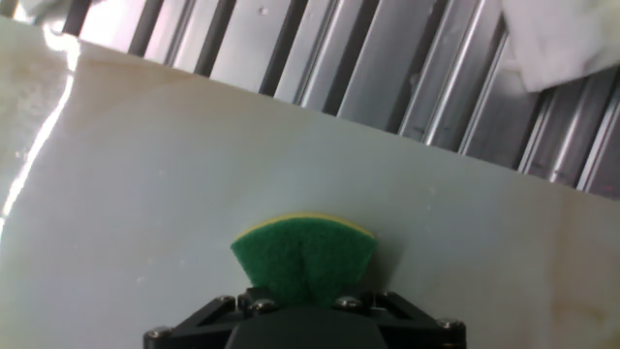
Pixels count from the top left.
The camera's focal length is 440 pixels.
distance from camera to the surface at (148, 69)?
About 25.9 centimetres
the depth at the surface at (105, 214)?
About 26.2 centimetres
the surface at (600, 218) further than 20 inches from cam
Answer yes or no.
No
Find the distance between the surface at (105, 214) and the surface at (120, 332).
About 7.1 centimetres
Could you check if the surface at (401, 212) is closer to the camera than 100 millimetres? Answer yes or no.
No
